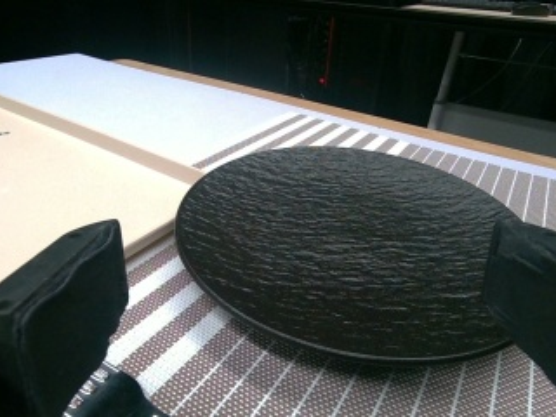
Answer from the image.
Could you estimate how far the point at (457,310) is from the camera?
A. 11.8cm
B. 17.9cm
B
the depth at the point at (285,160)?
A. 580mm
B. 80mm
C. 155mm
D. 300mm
D
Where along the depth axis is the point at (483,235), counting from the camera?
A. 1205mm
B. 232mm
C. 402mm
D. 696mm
B
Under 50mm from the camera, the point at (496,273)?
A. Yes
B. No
B
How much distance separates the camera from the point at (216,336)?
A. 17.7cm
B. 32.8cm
A
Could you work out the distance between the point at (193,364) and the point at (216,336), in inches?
0.7in
